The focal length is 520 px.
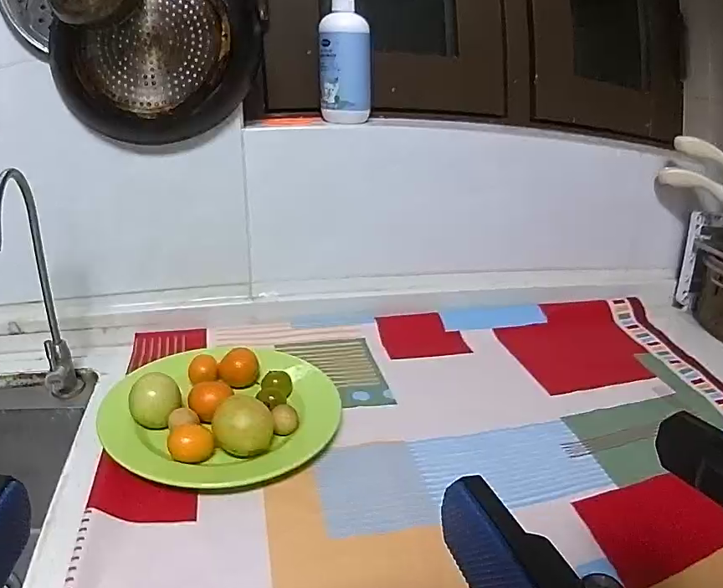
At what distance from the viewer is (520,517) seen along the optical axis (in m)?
0.35

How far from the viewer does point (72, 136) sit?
0.49 meters

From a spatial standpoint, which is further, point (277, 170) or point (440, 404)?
point (277, 170)

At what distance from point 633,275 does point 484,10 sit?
45.6 cm

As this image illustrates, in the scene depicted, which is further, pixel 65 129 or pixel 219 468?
pixel 65 129

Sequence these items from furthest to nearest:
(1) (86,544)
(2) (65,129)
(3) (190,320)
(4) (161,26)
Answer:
(3) (190,320), (2) (65,129), (4) (161,26), (1) (86,544)

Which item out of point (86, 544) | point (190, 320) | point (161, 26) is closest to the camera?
point (86, 544)

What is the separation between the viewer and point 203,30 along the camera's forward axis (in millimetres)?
452

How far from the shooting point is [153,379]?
42.2 centimetres

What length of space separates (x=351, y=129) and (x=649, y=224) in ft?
1.69

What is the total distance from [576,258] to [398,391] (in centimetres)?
38.7

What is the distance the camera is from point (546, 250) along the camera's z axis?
2.311ft

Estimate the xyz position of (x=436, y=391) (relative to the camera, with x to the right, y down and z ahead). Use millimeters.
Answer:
(79, 97, 517)

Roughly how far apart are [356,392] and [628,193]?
0.53 meters

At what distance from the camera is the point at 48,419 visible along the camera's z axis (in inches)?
17.79

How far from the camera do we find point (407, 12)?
2.014ft

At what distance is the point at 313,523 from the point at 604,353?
0.45 metres

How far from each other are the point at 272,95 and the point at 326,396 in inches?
14.77

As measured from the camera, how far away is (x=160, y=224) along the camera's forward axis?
0.56m

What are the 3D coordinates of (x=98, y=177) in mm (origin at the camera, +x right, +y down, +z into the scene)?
(-290, -138, 516)

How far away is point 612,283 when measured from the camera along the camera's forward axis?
737 millimetres

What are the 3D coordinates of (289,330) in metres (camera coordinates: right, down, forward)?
(-0.085, 0.043, 0.605)
